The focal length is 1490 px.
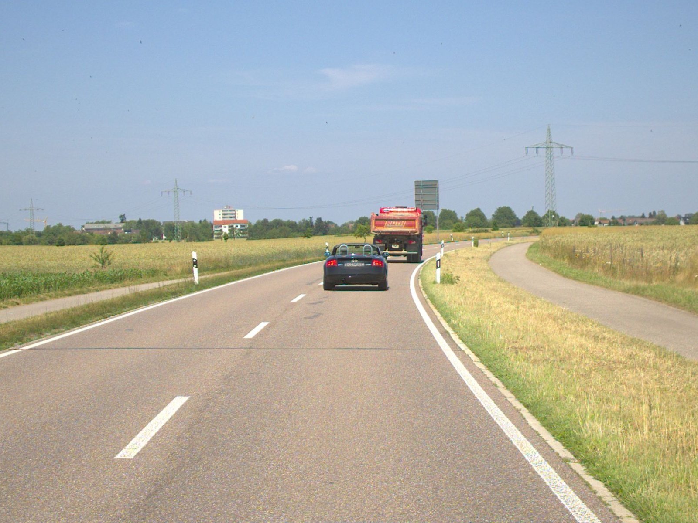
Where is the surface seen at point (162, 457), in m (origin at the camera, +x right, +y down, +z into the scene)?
(-1.29, 1.35, 10.32)

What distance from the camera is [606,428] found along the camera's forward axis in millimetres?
11527

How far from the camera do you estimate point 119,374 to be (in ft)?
53.1

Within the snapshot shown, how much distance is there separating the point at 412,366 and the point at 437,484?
27.2ft

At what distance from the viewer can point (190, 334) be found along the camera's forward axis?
22.8 metres

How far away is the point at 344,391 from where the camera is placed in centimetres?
1466

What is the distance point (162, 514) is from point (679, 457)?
401cm

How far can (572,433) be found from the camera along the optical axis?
1167 cm

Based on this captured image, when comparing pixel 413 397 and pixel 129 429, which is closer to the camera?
pixel 129 429

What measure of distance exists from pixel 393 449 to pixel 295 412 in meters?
2.29

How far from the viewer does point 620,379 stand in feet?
52.5

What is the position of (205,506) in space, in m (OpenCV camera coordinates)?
(-0.81, 1.38, 8.47)

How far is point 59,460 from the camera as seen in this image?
33.1ft

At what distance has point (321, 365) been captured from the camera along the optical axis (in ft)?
57.7

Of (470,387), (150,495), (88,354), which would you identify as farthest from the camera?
(88,354)

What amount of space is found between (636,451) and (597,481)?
770 mm

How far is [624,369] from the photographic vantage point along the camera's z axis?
1768cm

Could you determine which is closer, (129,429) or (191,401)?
(129,429)

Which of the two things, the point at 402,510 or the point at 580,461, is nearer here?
the point at 402,510

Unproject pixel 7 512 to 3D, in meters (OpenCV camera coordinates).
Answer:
(-1.88, 1.38, 8.24)

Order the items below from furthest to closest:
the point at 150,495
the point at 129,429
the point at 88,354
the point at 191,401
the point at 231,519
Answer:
the point at 88,354
the point at 191,401
the point at 129,429
the point at 150,495
the point at 231,519

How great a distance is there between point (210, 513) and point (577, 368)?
8.98 meters

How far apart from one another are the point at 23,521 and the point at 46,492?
87 centimetres
